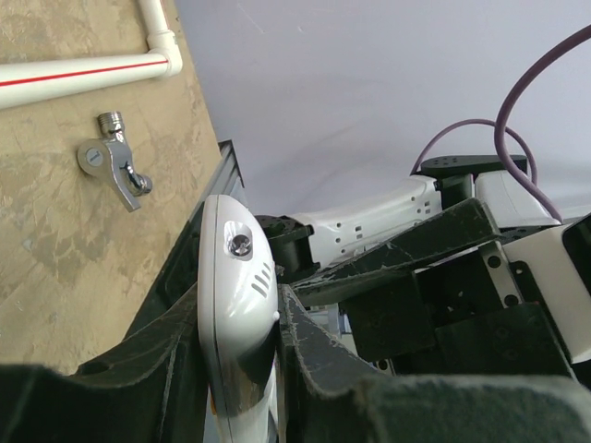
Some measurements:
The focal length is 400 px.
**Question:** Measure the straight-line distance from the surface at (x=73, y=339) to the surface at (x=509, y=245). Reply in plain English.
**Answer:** Estimated: 28.5 cm.

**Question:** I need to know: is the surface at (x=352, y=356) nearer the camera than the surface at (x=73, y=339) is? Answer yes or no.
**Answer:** yes

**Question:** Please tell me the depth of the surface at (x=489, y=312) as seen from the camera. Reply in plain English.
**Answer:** The camera is 19.5 cm from the surface at (x=489, y=312).

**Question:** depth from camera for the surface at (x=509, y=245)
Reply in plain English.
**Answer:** It's about 19.8 cm away.

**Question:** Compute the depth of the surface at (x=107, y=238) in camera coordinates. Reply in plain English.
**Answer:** Roughly 33.2 cm.

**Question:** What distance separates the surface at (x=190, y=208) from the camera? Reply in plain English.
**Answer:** I'd say 52.2 cm.

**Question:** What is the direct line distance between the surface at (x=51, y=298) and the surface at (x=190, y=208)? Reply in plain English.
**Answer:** About 27.3 cm, straight-line.

